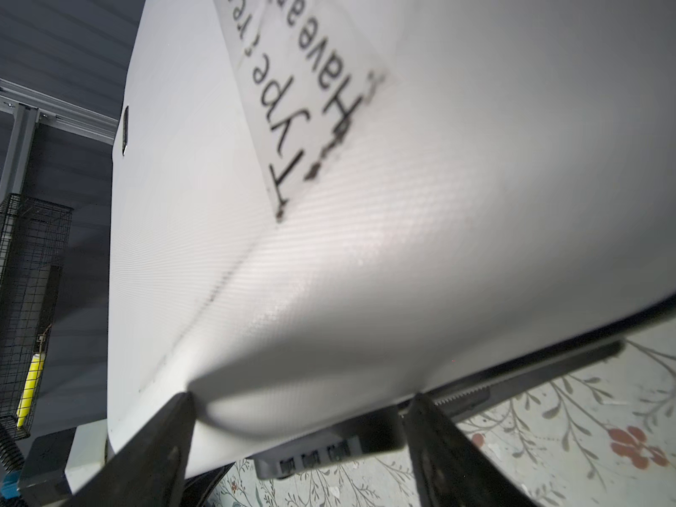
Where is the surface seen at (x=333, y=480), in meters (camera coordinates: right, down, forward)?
(-0.007, 0.224, 0.307)

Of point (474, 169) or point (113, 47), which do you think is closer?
point (474, 169)

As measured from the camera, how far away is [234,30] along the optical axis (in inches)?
3.28

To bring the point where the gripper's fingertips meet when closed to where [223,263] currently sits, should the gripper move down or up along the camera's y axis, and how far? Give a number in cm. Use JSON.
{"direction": "up", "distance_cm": 4.6}

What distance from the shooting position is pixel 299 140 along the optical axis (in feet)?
0.195

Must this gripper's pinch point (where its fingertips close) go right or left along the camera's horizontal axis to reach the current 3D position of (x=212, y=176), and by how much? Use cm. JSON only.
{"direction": "left", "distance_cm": 2.4}

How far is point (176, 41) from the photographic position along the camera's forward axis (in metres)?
0.121

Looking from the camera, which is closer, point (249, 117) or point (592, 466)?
point (249, 117)

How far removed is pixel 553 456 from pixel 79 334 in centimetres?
78.6

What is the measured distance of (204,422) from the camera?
9.4cm

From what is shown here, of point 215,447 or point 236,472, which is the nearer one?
point 215,447

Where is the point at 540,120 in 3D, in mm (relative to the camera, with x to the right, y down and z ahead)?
(31, -19, 48)

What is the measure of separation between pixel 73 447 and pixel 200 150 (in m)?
0.219

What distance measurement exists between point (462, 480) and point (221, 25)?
0.453 feet

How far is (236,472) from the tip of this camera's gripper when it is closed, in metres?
0.472

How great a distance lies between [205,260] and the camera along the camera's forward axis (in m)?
0.079

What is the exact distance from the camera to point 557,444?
0.193 metres

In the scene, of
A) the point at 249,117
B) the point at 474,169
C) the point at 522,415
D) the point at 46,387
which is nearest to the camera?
the point at 474,169

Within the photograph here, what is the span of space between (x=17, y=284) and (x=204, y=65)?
0.713m

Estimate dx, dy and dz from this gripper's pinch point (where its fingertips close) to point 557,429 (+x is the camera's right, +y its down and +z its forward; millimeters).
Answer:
(144, 51, 99)

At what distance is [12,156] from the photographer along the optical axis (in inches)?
19.50

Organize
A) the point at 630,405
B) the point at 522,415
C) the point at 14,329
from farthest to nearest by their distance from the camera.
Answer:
the point at 14,329
the point at 522,415
the point at 630,405

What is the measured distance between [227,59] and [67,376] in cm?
76.4

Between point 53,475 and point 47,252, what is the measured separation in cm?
58.0

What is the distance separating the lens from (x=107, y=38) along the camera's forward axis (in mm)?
436

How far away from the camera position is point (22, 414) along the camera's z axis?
395 millimetres

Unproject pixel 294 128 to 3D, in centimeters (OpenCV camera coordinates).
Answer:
(-1.0, -2.6, 6.1)
